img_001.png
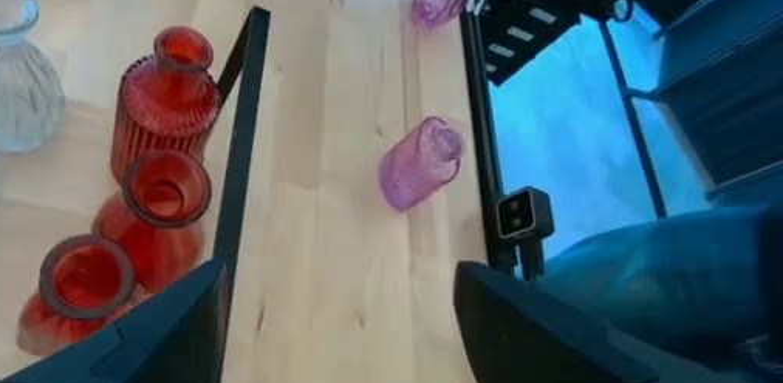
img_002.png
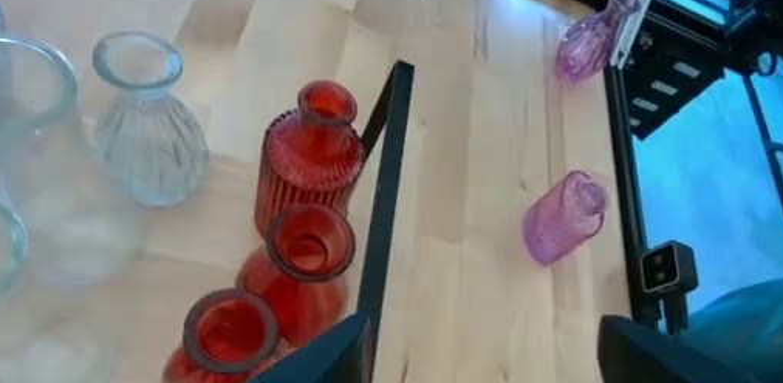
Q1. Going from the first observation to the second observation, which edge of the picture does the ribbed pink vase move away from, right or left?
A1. Left

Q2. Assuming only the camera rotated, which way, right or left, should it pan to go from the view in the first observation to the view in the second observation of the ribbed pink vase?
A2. Left

